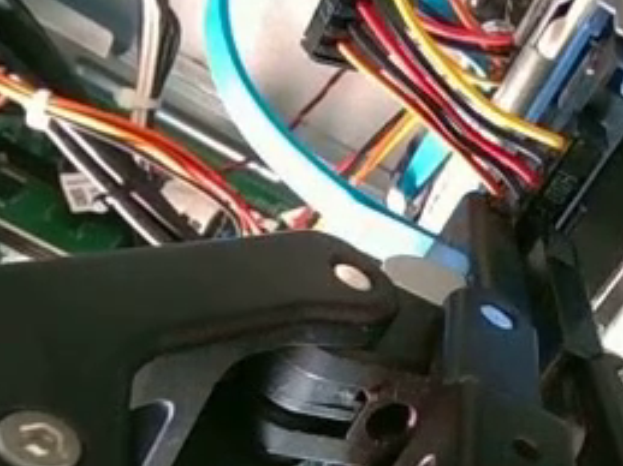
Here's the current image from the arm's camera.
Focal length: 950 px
1. Guess how far point (x=147, y=423) is from the lens.
The depth of point (x=147, y=423) is 3.8 inches.
2. Checking: how far is point (x=25, y=97) from my camera right now?
Along the camera's viewing axis, point (x=25, y=97) is 9.2 inches out.
3. Next: point (x=390, y=78) or point (x=400, y=267), which is closer to the camera?
Of the two, point (x=390, y=78) and point (x=400, y=267), the one nearest the camera is point (x=400, y=267).
4. Distance from point (x=241, y=323) to point (x=196, y=39)?
The 3D distance between point (x=196, y=39) and point (x=241, y=323) comes to 9.5 inches.
5. Point (x=131, y=18) and point (x=241, y=323): which of them is farther from the lens?
Of point (x=131, y=18) and point (x=241, y=323), the one farther from the camera is point (x=131, y=18).
